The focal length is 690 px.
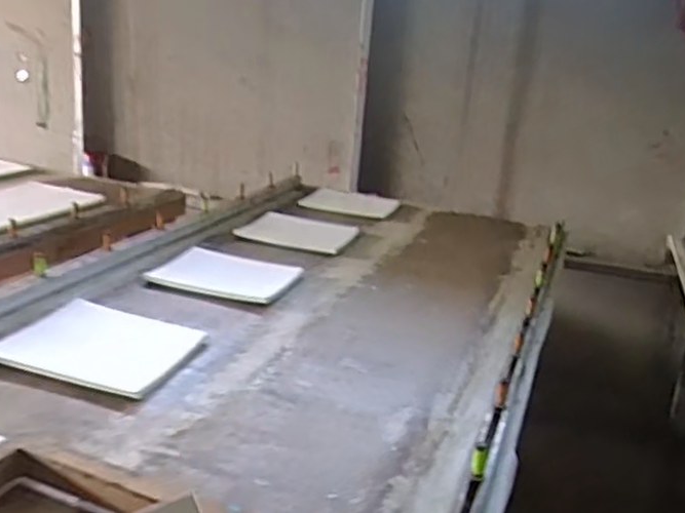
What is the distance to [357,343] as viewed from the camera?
1200 millimetres

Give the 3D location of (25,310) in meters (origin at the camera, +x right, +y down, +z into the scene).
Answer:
(-0.544, 0.093, 1.225)

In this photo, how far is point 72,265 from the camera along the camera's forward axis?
1360 mm

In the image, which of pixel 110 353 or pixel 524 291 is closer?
pixel 110 353

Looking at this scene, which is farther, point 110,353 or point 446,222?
point 446,222

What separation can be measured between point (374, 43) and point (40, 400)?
1794 millimetres

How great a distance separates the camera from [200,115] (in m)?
2.770

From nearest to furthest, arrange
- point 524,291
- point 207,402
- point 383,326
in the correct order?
point 207,402 → point 383,326 → point 524,291

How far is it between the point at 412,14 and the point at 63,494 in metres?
1.927

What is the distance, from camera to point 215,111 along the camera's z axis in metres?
2.744

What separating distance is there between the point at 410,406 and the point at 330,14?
177.6 centimetres

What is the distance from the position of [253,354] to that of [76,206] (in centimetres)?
98.4

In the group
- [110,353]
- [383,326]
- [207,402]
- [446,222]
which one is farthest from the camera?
[446,222]

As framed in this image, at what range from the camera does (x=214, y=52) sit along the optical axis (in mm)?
2689

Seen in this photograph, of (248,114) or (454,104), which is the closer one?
(454,104)

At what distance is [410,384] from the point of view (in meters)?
1.084

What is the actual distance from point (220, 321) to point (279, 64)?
154.7cm

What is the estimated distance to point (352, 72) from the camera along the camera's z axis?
2462 mm

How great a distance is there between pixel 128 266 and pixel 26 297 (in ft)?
0.782

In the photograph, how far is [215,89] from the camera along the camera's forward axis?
2722 mm

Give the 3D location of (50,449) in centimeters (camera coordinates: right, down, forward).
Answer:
(-32.6, 21.7, 79.8)

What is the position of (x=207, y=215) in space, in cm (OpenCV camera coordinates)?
(-35.4, -10.7, 185.3)

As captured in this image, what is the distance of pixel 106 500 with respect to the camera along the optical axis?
2.521ft
